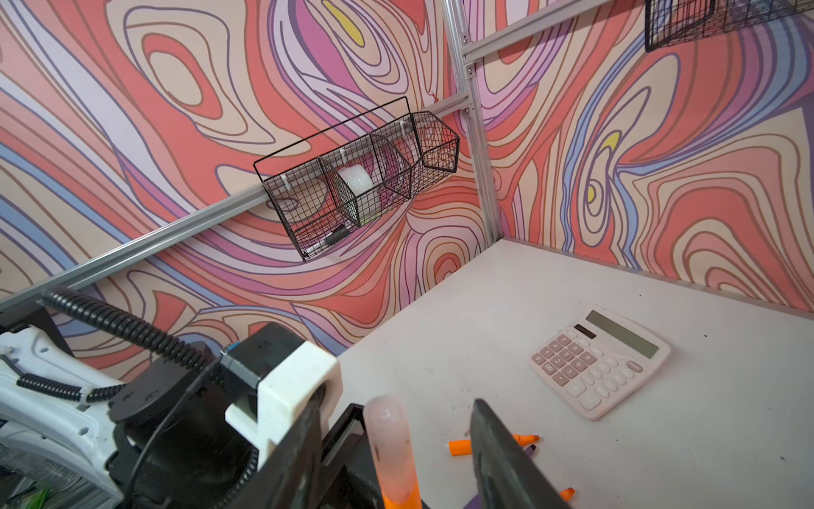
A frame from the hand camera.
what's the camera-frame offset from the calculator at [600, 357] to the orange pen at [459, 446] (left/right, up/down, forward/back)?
Left by 0.211 meters, down by 0.106 meters, back by 0.023 meters
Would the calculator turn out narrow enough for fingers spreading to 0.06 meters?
No
